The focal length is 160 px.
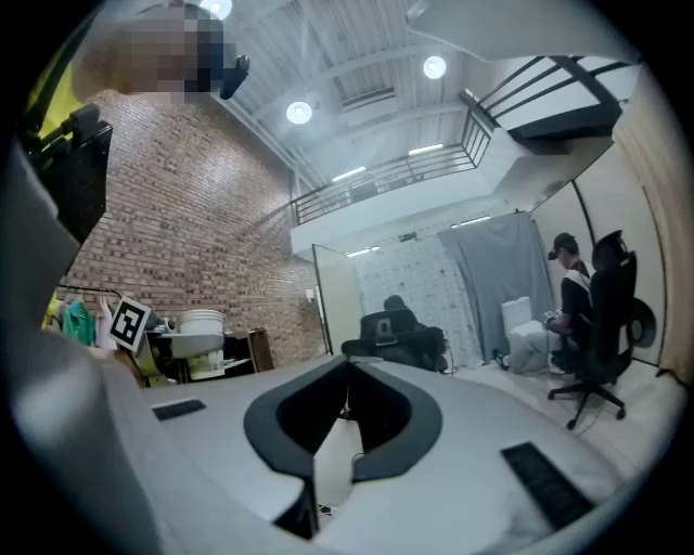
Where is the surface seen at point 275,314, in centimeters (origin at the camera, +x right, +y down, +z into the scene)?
(-117.5, 64.5, 249.3)

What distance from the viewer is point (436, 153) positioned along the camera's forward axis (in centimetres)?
268.0

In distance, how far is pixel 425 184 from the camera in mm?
2495

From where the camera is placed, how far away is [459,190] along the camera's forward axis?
7.561 feet

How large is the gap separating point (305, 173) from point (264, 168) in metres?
1.576

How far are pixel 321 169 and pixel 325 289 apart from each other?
434.3cm

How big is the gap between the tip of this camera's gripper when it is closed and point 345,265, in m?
1.906

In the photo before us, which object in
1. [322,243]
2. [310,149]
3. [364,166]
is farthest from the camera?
[364,166]

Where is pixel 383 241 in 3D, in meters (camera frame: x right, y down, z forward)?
(0.674, -0.660, 3.121)

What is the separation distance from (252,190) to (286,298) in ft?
6.886

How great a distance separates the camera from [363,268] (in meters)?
2.188

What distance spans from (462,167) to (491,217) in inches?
65.23

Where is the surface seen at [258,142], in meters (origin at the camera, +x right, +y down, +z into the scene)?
(-2.064, -3.044, 2.884)

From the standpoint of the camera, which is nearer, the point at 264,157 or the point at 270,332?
the point at 270,332

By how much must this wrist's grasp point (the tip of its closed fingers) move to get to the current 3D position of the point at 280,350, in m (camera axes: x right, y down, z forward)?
(-1.080, 1.151, 2.265)

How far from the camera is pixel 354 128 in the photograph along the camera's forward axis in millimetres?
3343

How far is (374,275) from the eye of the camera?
2.123m

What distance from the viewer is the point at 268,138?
9.794 ft

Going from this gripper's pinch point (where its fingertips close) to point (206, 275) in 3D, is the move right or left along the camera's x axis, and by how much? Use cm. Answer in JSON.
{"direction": "left", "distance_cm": 175.5}

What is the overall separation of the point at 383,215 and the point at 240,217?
7.695 feet

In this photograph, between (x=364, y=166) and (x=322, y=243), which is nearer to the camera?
(x=322, y=243)

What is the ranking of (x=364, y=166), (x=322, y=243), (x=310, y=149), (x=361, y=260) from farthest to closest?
(x=364, y=166) → (x=310, y=149) → (x=322, y=243) → (x=361, y=260)

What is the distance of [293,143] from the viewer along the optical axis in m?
3.433

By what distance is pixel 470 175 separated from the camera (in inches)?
88.40

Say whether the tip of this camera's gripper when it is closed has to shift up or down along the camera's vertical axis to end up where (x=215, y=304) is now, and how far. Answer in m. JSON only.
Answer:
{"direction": "down", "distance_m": 0.307}

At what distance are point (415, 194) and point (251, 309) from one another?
318.1 cm

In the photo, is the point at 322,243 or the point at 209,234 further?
the point at 322,243
